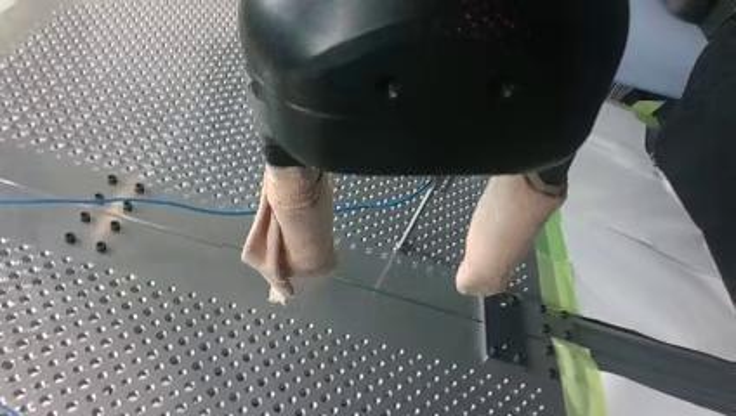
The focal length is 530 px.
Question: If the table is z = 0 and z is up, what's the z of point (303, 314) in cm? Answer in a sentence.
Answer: Its height is 0.0 centimeters.

